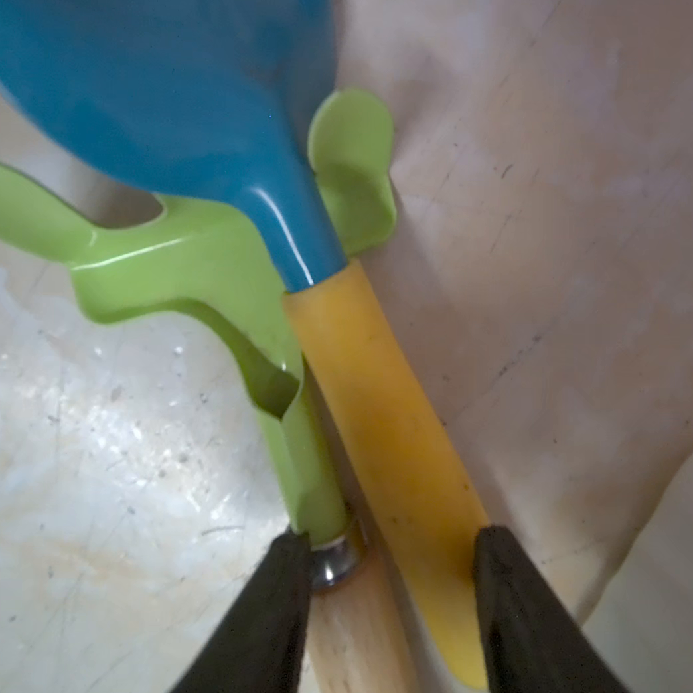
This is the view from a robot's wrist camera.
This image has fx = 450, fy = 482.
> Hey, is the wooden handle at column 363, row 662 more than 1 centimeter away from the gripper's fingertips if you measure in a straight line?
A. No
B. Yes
B
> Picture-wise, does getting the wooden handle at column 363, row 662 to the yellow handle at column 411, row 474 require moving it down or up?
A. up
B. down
A
